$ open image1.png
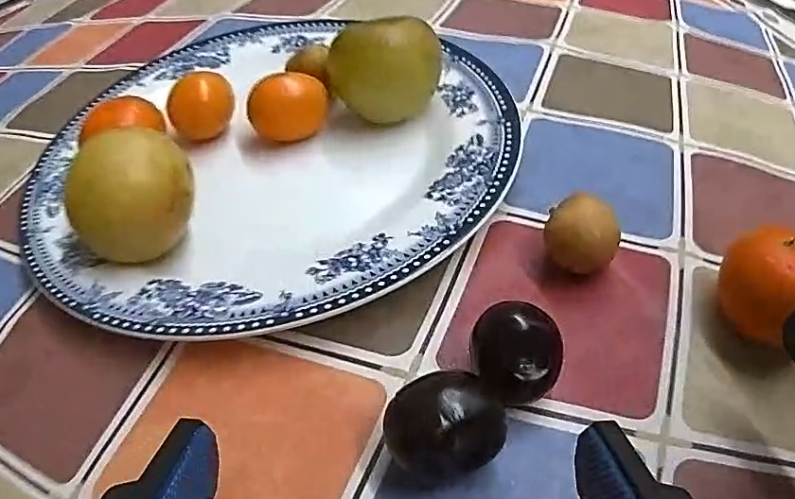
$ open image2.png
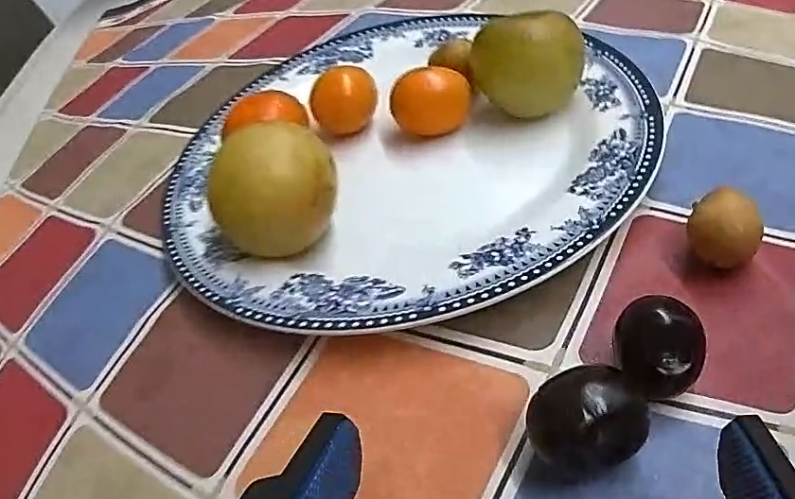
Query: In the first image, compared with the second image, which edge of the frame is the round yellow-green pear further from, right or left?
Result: right
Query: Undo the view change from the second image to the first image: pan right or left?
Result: left
